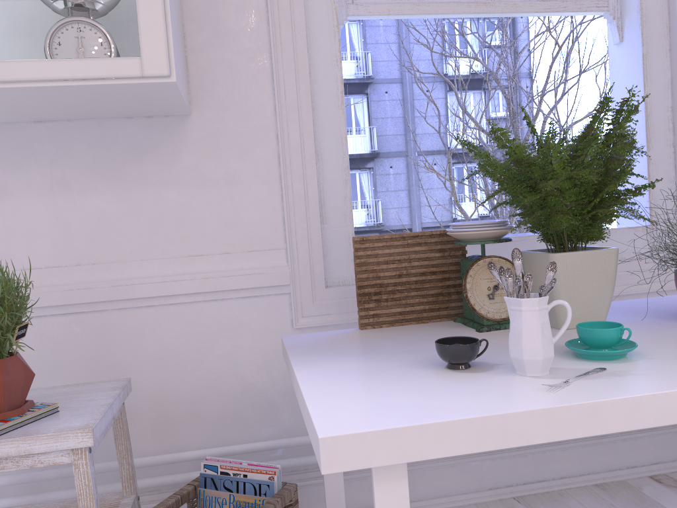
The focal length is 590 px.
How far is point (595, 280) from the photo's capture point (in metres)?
1.28

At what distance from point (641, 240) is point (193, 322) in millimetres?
1497

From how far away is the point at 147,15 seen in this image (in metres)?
1.29

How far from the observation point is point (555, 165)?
1201mm

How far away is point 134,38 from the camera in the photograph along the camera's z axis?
1286 mm

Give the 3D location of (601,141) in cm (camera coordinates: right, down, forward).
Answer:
(53, -23, 118)

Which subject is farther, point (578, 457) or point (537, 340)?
point (578, 457)

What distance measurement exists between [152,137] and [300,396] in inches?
39.5

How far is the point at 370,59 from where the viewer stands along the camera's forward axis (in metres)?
5.15

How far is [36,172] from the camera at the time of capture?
163cm

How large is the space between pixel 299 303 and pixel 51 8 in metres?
0.98

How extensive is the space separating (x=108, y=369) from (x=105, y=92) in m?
0.78

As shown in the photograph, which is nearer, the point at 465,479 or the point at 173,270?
the point at 173,270

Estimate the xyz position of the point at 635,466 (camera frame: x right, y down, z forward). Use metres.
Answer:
(0.97, 0.70, 1.92)

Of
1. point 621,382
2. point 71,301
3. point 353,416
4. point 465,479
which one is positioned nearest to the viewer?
point 353,416

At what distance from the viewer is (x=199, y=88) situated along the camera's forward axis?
1696mm

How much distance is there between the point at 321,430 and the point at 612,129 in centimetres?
91

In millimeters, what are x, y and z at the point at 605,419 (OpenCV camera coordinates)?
(375, 232, 824)

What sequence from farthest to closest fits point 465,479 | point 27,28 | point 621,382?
point 465,479
point 27,28
point 621,382

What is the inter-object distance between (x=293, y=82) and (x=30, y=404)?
43.0 inches

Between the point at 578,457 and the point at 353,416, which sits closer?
the point at 353,416

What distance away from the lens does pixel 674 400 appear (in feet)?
2.76

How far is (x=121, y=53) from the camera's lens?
1283 millimetres
